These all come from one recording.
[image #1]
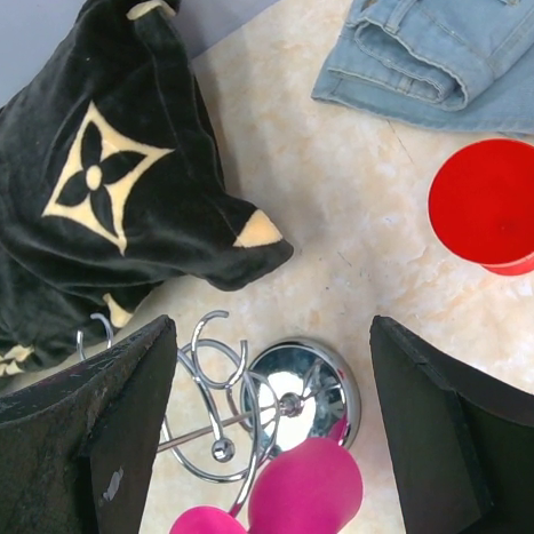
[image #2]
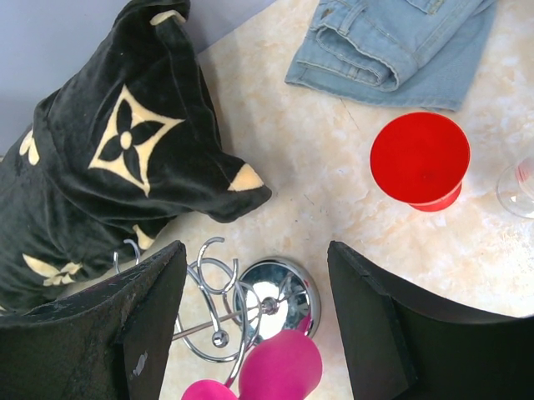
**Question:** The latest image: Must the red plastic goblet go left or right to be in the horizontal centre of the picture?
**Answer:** left

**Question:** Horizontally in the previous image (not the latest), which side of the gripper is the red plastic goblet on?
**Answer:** right

